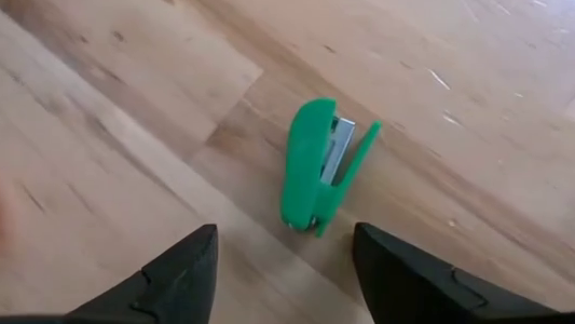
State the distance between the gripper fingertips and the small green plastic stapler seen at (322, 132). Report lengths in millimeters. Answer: 34 mm.
